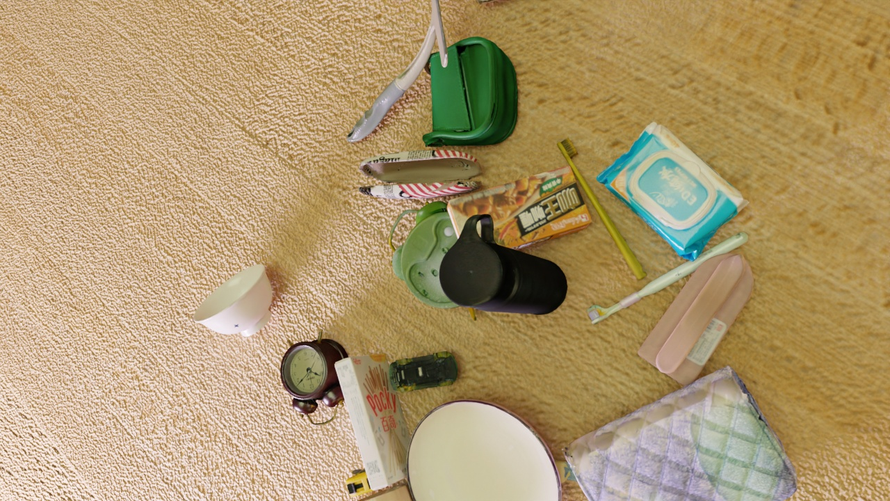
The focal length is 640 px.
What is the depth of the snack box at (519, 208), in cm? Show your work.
Opposite edges: (456, 234), (583, 196)
Actual size across the view ≈ 15.4 cm
Size in the image = √((583 - 456)² + (234 - 196)²) = 133 px
Distance = focal length · actual size / size in the image = 640 · 15.4 / 133 = 74.1 cm
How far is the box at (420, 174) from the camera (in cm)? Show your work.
Opposite edges: (361, 172), (481, 166)
Actual size across the view ≈ 15.2 cm
Size in the image = √((481 - 361)² + (172 - 166)²) = 120 px
Distance = focal length · actual size / size in the image = 640 · 15.2 / 120 = 81.1 cm
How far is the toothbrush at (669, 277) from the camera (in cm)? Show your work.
Opposite edges: (588, 317), (748, 237)
Actual size across the view ≈ 19.8 cm
Size in the image = √((748 - 588)² + (317 - 237)²) = 179 px
Distance = focal length · actual size / size in the image = 640 · 19.8 / 179 = 70.8 cm
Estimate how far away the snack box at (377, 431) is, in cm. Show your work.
Opposite edges: (358, 356), (395, 483)
Actual size across the view ≈ 16.4 cm
Size in the image = √((395 - 358)² + (483 - 356)²) = 132 px
Distance = focal length · actual size / size in the image = 640 · 16.4 / 132 = 79.5 cm
